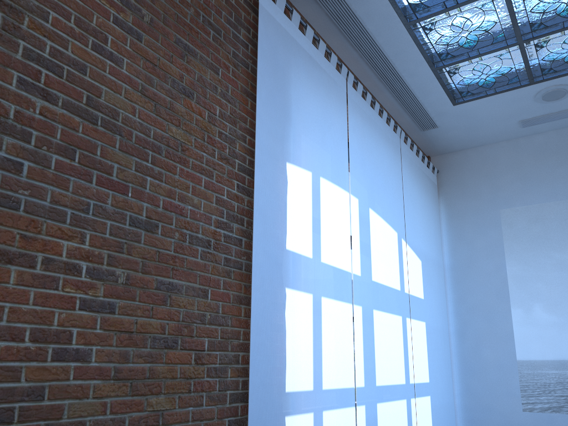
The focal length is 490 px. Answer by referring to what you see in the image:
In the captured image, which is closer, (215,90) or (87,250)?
(87,250)

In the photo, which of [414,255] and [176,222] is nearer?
[176,222]

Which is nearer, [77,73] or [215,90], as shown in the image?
[77,73]

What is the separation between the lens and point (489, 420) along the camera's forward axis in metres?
5.62

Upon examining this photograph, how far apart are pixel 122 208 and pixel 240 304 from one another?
3.02ft

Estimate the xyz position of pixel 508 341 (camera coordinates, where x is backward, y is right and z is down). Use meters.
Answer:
(-5.70, 2.60, 1.26)

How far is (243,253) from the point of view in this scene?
2871 mm

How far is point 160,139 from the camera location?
7.97 ft

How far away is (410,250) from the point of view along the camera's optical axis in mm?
5221

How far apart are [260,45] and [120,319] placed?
6.65 feet

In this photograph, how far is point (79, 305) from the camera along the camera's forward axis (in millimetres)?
1929

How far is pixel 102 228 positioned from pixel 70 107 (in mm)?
512

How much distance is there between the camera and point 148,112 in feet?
7.82

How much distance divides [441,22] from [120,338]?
3.63m

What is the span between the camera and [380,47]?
174 inches

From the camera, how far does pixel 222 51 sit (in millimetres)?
2970

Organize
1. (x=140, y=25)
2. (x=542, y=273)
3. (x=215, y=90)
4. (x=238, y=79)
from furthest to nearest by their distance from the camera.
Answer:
(x=542, y=273)
(x=238, y=79)
(x=215, y=90)
(x=140, y=25)

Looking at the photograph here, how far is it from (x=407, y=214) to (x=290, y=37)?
2487mm

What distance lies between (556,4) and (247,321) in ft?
11.5

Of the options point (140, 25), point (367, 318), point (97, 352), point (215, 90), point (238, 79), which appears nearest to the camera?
point (97, 352)

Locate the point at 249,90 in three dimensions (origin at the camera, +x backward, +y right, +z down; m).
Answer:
(-3.17, -0.22, -0.92)

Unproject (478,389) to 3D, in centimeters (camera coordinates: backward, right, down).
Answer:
(-576, 228, 184)

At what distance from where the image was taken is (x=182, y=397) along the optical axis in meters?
2.32
